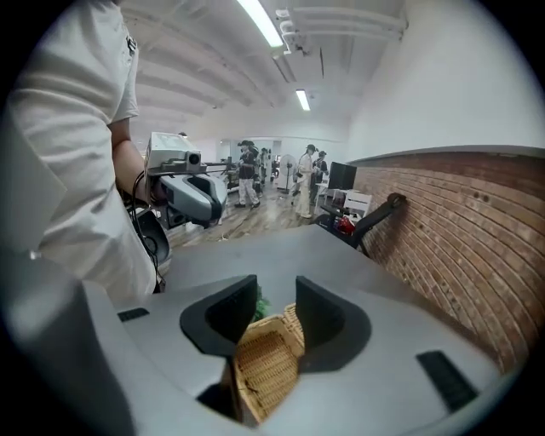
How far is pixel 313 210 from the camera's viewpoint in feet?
10.899

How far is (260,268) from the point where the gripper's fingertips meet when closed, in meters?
0.371

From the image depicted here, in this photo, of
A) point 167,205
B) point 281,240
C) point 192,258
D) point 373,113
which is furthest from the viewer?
point 373,113

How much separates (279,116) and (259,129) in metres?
1.008

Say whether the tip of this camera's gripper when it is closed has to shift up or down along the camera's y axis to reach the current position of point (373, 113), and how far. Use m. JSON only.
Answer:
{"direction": "up", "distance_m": 1.790}

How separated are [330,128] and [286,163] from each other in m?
2.099

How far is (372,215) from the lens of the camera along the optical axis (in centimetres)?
123.1

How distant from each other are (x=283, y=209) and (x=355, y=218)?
1.893 m

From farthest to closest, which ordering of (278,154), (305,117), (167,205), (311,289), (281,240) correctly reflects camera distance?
1. (278,154)
2. (305,117)
3. (281,240)
4. (167,205)
5. (311,289)

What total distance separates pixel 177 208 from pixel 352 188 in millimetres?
2870

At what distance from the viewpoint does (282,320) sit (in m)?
0.201

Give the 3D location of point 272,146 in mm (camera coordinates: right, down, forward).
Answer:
(-136, -2840, 5024)

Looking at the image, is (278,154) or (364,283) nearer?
(364,283)

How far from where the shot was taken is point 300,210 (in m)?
3.124

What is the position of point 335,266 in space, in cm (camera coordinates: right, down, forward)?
(24.1, 20.9, 46.9)

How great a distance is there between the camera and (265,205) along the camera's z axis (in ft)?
11.680

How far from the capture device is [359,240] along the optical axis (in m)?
1.261

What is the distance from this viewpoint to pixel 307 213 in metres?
3.041

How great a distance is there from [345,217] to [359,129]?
2554 mm

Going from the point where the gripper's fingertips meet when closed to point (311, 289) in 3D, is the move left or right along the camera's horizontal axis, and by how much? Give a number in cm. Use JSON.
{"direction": "right", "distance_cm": 3.0}

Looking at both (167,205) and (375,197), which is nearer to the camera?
(167,205)

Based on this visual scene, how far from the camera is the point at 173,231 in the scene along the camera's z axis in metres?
1.896

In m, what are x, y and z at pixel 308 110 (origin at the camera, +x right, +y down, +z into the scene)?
(1.018, -3.268, 3.308)

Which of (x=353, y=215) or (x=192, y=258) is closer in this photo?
(x=192, y=258)

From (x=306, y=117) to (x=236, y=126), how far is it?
9.588 ft

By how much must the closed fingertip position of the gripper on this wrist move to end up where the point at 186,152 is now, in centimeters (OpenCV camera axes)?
(-15.1, -16.2, 7.8)

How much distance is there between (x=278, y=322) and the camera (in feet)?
0.644
